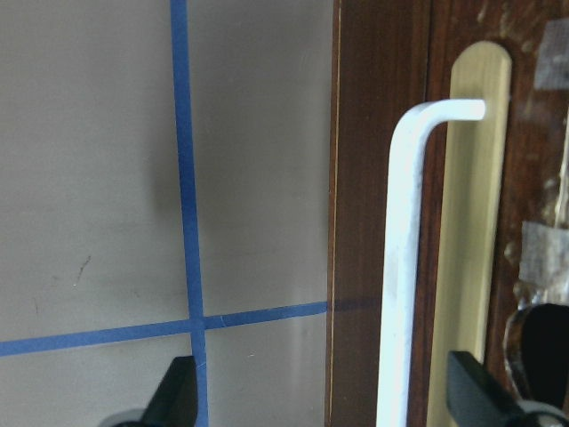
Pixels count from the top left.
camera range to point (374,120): 233 millimeters.
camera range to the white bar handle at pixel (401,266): 159 millimeters.
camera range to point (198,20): 261 millimeters.
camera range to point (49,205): 257 millimeters.
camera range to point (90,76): 250 millimeters.
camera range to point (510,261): 145 millimeters.
